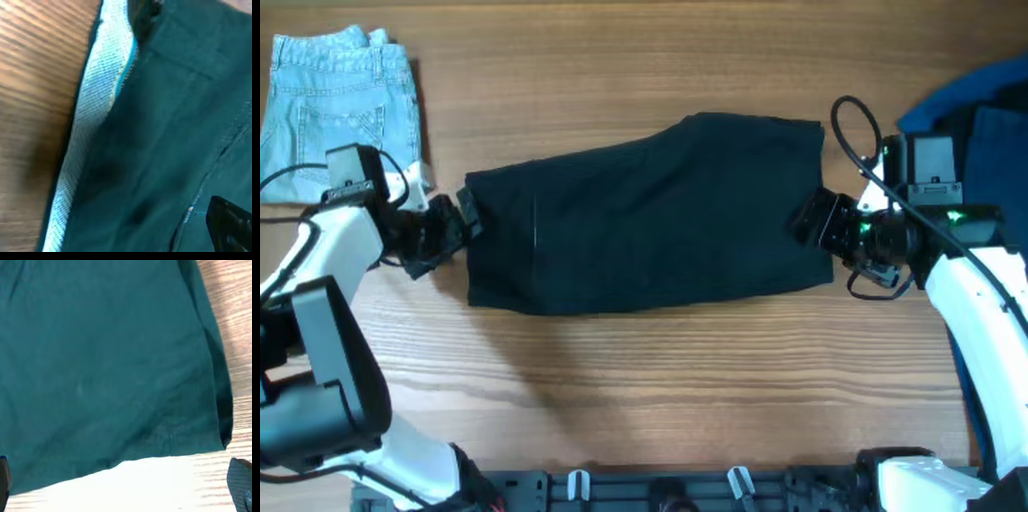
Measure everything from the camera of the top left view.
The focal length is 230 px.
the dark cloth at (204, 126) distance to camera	15.6 cm
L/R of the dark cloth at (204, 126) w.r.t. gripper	right
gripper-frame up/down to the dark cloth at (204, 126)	up 0.4 cm
